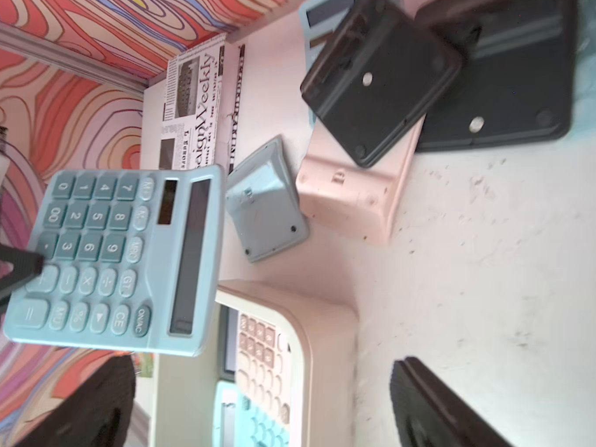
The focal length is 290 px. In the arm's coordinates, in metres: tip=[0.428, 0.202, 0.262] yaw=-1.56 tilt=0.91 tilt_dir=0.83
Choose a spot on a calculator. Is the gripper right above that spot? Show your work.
Calculator: pixel (117, 259)
Spot straight below the gripper: (453, 288)
Gap right in the image: about -0.151 m
Gap up in the image: about 0.027 m
Image right, in the arm's axes = (cos(yaw), sin(yaw)) = (cos(-1.56), sin(-1.56)) = (0.011, -1.000)
Image up, in the arm's axes = (-sin(yaw), cos(yaw)) = (1.000, 0.011)
Move = gap right * image right + gap up * image up = -0.151 * (0.011, -1.000) + 0.027 * (1.000, 0.011) = (0.025, 0.151) m
Goal = tip + move = (0.428, 0.202) + (0.025, 0.151) = (0.453, 0.353) m
Length of the move = sqrt(0.025^2 + 0.151^2) = 0.153 m
Lined up (within 0.02 m)? 0.153 >= 0.02, so no
